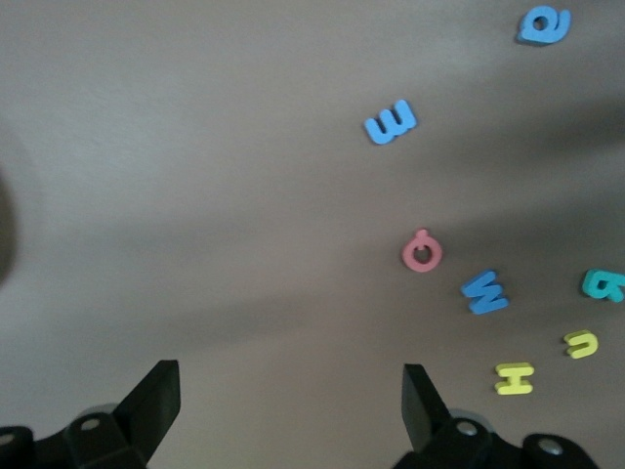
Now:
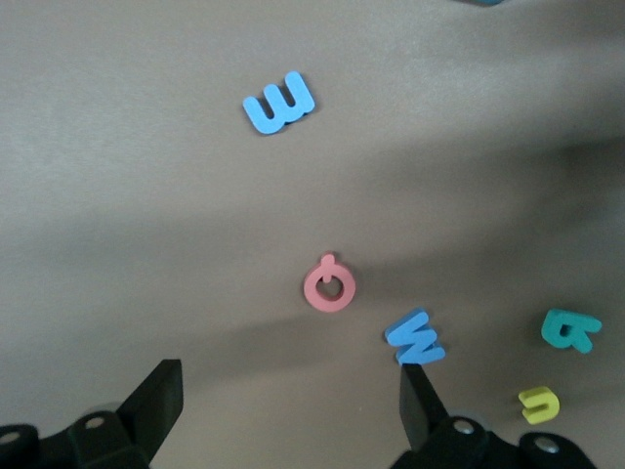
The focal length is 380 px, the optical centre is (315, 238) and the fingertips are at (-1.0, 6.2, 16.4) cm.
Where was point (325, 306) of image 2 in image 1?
[419, 267]
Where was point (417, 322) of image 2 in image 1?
[486, 279]
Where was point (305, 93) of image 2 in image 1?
[409, 114]
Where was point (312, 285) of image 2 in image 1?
[409, 253]
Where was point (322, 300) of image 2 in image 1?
[417, 263]
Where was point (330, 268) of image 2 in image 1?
[423, 239]
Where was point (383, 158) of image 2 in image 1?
[464, 158]
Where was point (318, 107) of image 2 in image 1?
[419, 124]
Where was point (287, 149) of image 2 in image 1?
[395, 154]
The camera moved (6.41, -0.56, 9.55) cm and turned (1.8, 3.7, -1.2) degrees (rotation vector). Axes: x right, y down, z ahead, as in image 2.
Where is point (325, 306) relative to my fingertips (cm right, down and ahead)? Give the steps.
Same point in image 1: (419, 267)
Lens distortion: small
Corrected for the turn = (419, 267) rotated by (-1.8, -3.7, 1.2) degrees = (393, 280)
Shift in x = 393 - 325 = 68 px
Pixels from centre = 393 - 315 = 78 px
Depth = (focal length * move right - pixels from centre * move ahead) / shift = (380 * 6.41 - 78 * 9.55) / 68 = (2435.8 - 744.9) / 68 = 1690.9 / 68 = 24.9 cm
Right of the camera = (x - centre x) * depth / focal length = (325 - 315) * 24.9 / 380 = 0.7 cm
Down from the camera = (y - centre y) * depth / focal length = (306 - 238) * 24.9 / 380 = 4.5 cm
Offset = (right, down, depth) - fingertips = (0.7, 4.5, 24.9) - (-1.0, 6.2, 16.4) = (1.7, -1.7, 8.5) cm
Is that point where the fingertips would close? no
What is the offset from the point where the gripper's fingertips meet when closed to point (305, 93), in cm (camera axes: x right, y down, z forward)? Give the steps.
Same point in image 1: (409, 114)
Lens distortion: small
Corrected for the turn = (409, 114) rotated by (-1.8, -3.7, 1.2) degrees = (385, 130)
Shift in x = 385 - 305 = 80 px
Pixels from centre = 385 - 315 = 70 px
Depth = (focal length * move right - pixels from centre * move ahead) / shift = (380 * 6.41 - 70 * 9.55) / 80 = (2435.8 - 668.5) / 80 = 1767.3 / 80 = 22.1 cm
Right of the camera = (x - centre x) * depth / focal length = (305 - 315) * 22.1 / 380 = -0.6 cm
Down from the camera = (y - centre y) * depth / focal length = (93 - 238) * 22.1 / 380 = -8.4 cm
Offset = (right, down, depth) - fingertips = (-0.6, -8.4, 22.1) - (-1.0, 6.2, 16.4) = (0.4, -14.6, 5.7) cm
Is that point where the fingertips would close? no
